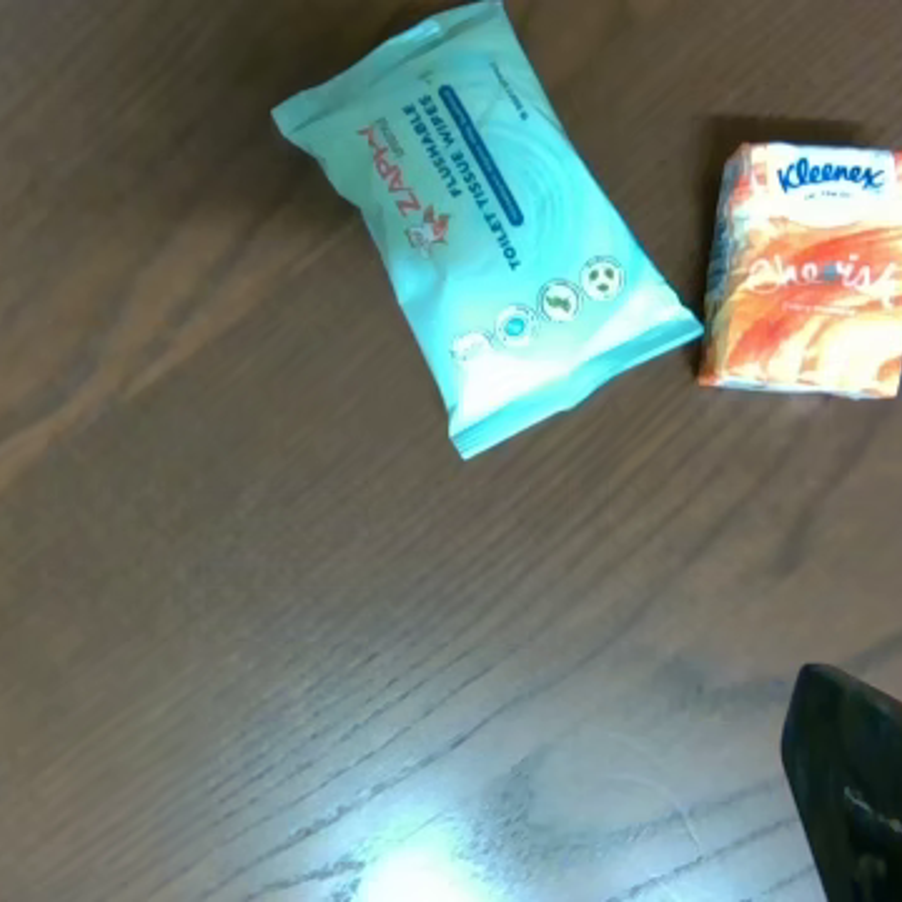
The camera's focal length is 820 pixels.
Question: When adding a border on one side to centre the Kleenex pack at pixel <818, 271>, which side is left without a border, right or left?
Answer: left

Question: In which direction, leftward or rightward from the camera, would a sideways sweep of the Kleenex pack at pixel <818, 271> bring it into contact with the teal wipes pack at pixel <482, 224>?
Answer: leftward

